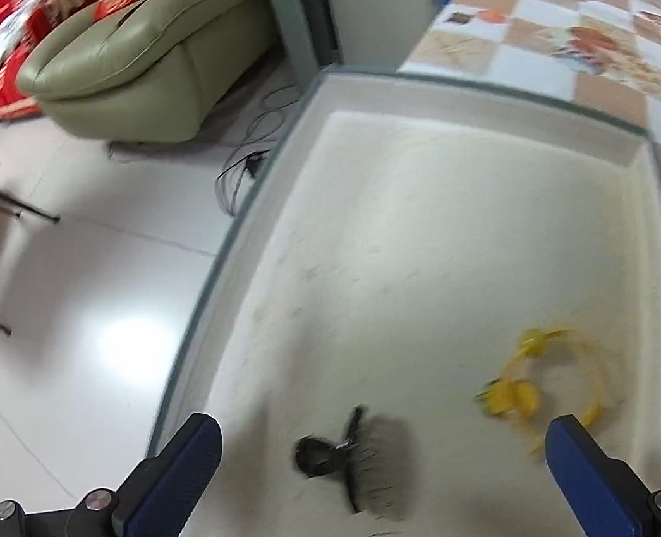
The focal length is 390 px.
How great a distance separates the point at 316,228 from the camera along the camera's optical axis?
0.21 metres

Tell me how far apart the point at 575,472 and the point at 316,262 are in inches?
6.10

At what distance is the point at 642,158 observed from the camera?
0.17 m

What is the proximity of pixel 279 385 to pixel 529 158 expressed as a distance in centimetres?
19.3

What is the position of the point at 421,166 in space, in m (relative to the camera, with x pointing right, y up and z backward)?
(0.052, 0.061, -0.220)

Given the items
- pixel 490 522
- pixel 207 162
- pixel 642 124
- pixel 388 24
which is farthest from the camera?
pixel 207 162

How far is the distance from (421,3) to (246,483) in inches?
41.07

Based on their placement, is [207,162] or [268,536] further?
[207,162]

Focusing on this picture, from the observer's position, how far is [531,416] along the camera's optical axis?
0.14m

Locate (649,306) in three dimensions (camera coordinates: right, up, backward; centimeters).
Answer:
(15.9, -1.6, -14.8)

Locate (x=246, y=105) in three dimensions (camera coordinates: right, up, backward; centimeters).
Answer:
(-28.8, 53.7, -118.8)

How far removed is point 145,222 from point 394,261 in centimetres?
105.1

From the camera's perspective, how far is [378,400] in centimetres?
16.2

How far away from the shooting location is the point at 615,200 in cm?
18.6

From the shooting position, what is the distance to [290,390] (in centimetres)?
17.3

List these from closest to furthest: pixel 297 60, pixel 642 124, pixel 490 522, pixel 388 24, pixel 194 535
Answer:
pixel 490 522 < pixel 194 535 < pixel 642 124 < pixel 388 24 < pixel 297 60

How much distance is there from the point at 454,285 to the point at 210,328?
0.12 meters

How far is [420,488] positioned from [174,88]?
939 millimetres

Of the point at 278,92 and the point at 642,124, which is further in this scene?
the point at 278,92

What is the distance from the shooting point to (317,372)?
0.17m

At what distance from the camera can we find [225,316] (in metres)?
0.19

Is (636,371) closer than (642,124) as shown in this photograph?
Yes

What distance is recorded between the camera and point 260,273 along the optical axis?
0.21 meters
